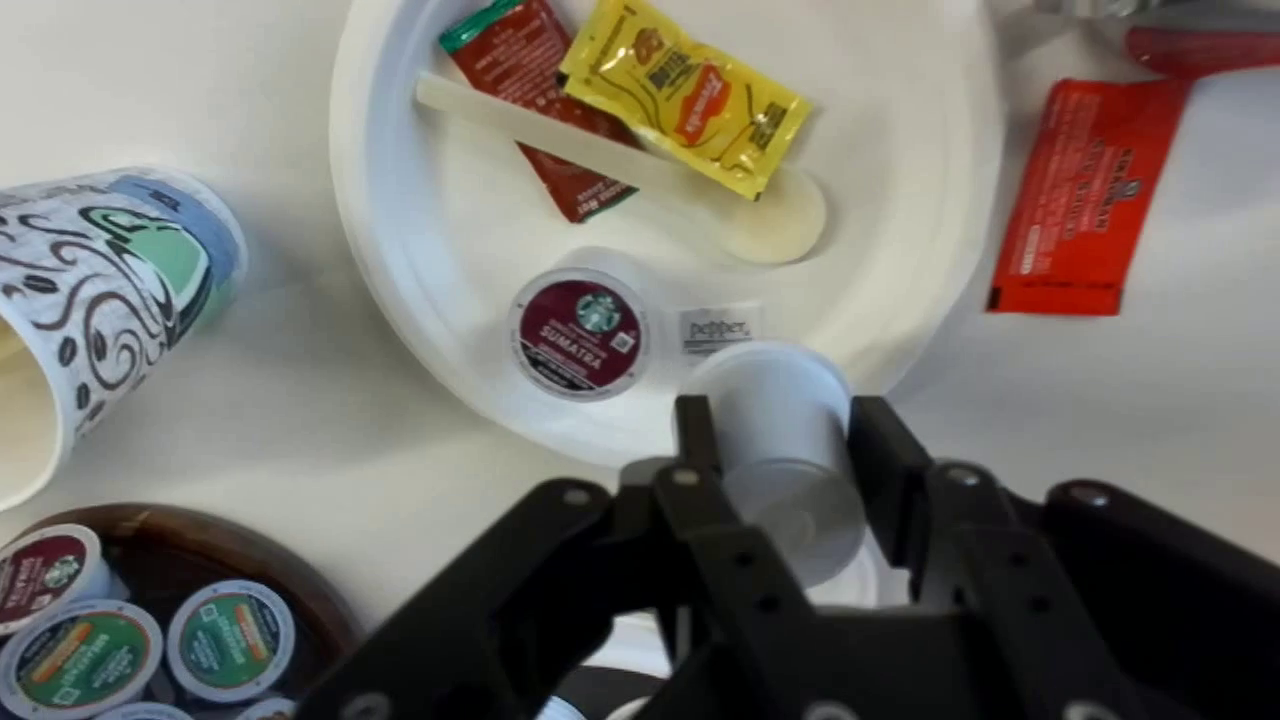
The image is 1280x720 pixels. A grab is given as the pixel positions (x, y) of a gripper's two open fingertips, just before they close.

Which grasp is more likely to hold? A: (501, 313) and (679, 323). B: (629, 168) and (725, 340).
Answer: A

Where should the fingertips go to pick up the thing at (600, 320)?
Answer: [[500, 269], [681, 347]]

